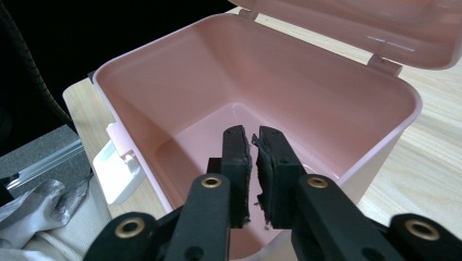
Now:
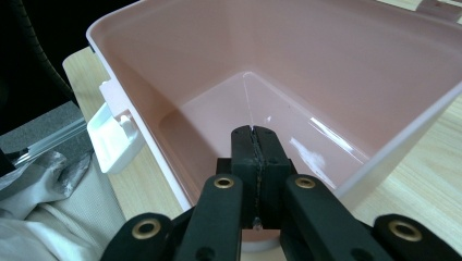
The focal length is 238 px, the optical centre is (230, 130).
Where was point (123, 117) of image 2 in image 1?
[128, 156]
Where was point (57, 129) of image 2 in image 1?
[49, 153]
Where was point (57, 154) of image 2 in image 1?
[56, 183]
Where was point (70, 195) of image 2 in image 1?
[67, 222]
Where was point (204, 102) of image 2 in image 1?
[196, 131]
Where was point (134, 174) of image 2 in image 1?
[131, 201]
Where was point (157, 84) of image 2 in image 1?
[153, 117]
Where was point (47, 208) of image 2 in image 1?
[44, 236]
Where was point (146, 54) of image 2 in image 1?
[144, 92]
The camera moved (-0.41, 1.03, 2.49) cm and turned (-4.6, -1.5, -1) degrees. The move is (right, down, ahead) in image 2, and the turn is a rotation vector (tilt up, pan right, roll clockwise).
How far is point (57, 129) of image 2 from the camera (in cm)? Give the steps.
Match in image 1: (49, 153)
Lens distortion: small
Without the rotation = (49, 153) rotated by (4.6, 1.5, 1) degrees = (59, 131)
Shift in x = 59 - 57 = 2 px, too small to triangulate
Depth by eye ≈ 117.2 cm
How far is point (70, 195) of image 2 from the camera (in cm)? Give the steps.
Match in image 1: (67, 222)
Lens distortion: small
Without the rotation = (67, 222) rotated by (4.6, 1.5, 1) degrees = (79, 197)
Shift in x = 79 - 70 = 9 px, too small to triangulate
Depth by eye ≈ 31.2 cm
